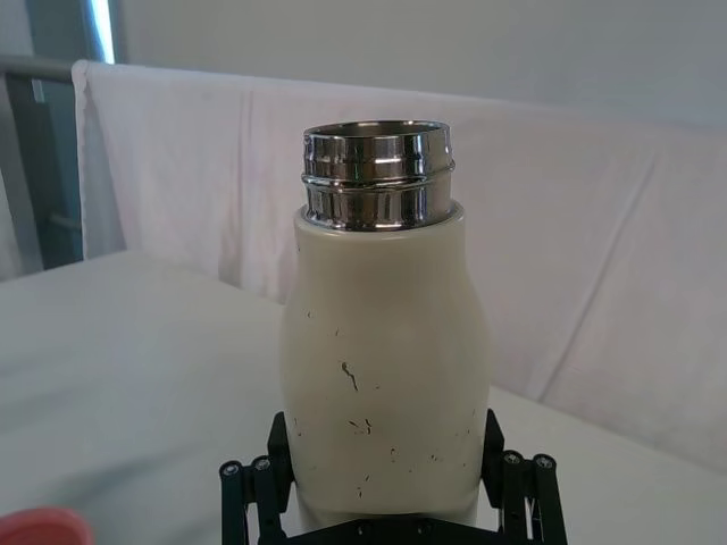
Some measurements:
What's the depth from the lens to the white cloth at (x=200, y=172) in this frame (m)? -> I'd say 0.756 m.
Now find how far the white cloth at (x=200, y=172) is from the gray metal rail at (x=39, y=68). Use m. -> Best guess: 0.504 m.
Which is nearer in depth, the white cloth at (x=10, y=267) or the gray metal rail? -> The gray metal rail sits closer.
